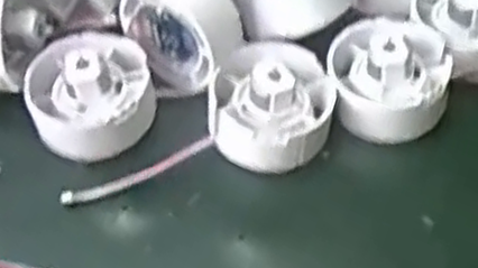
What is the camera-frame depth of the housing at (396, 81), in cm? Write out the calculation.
Opposite edges: (325, 66), (453, 66)
Actual size across the line of sight ≈ 5.8 cm
Size in the image = 453 - 325 = 128 px
Focal length ≈ 870 px
Distance from the camera = focal length · actual size / size in the image = 870 · 5.8 / 128 = 39.4 cm
